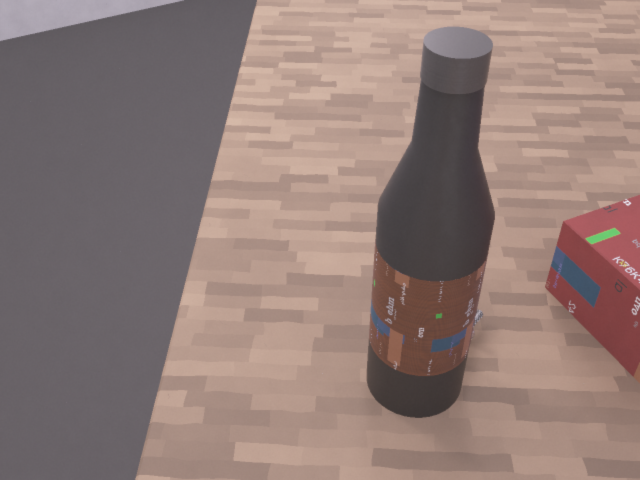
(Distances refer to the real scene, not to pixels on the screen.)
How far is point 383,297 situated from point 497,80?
426 mm

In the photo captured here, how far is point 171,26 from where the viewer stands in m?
2.731

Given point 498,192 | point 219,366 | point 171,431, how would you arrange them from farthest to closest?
1. point 498,192
2. point 219,366
3. point 171,431

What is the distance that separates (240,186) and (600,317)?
0.979 ft

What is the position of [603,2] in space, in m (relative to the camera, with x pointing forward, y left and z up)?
(0.905, -0.334, 0.280)

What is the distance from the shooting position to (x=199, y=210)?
195.3cm

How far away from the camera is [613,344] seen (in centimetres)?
49.4

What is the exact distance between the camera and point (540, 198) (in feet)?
2.048

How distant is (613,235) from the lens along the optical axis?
1.619ft

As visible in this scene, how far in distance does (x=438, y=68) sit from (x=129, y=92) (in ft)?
7.193

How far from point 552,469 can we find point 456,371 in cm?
7.6

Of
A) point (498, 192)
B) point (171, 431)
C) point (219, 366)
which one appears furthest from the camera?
point (498, 192)

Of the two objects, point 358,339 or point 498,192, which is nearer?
point 358,339

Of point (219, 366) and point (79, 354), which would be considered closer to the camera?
point (219, 366)

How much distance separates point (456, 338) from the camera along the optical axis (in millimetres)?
422

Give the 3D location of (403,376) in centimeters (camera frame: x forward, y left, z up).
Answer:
(44.1, -4.8, -7.8)

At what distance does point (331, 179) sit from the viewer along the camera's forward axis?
0.643m

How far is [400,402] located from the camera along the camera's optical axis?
1.498 feet

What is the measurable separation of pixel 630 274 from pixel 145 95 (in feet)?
6.877

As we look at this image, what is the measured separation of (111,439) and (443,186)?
1.236 metres

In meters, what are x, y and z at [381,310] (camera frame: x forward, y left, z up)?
(0.422, -0.034, -0.039)

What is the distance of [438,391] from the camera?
0.449 metres

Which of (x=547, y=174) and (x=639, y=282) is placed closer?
(x=639, y=282)
